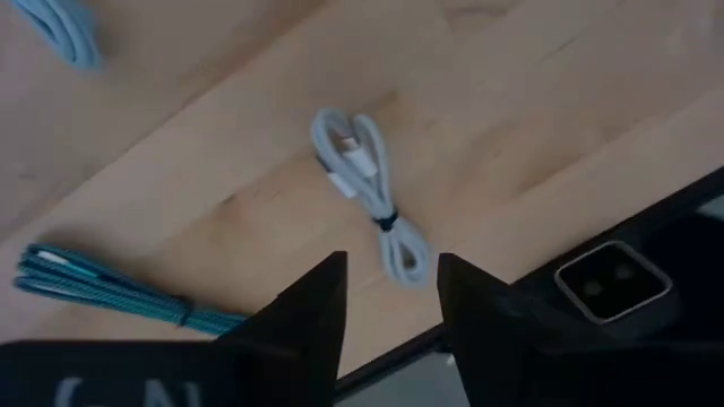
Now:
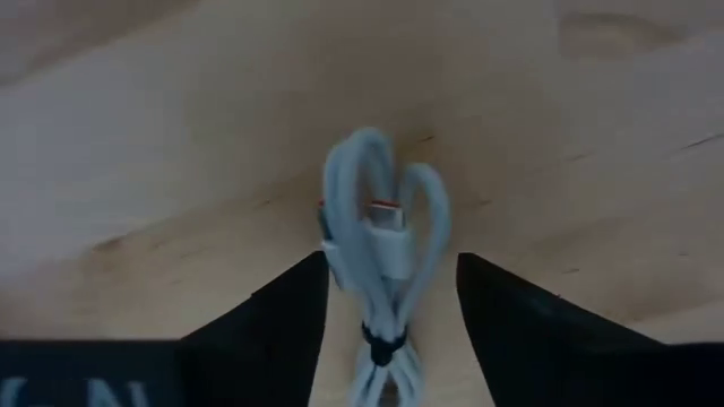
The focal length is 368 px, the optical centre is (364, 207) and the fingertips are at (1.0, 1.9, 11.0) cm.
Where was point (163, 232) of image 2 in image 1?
[257, 185]
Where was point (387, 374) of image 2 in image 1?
[397, 239]
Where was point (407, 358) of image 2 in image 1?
[405, 226]
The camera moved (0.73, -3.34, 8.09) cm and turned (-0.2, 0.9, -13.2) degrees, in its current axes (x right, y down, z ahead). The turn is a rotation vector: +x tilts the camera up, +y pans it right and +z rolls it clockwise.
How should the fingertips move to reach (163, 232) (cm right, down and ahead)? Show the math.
In image 1: (257, 185)
Lens distortion: small
Without the rotation = (257, 185) rotated by (0.2, -0.9, 13.2) degrees = (259, 159)
Parallax in x = 259 - 163 = 96 px
Pixels from centre = 259 - 364 = -105 px
Depth = (focal length * move right - pixels from centre * move ahead) / parallax = (368 * 0.73 - (-105) * 8.09) / 96 = (268.64 - (-849.45)) / 96 = 1118.09 / 96 = 11.6 cm
Right of the camera = (x - centre x) * depth / focal length = (163 - 364) * 11.6 / 368 = -6.3 cm
Down from the camera = (y - centre y) * depth / focal length = (232 - 207) * 11.6 / 368 = 0.8 cm
Offset = (right, down, depth) - fingertips = (-6.3, 0.8, 11.6) - (1.0, 1.9, 11.0) = (-7.3, -1.1, 0.6) cm
Between the fingers? no
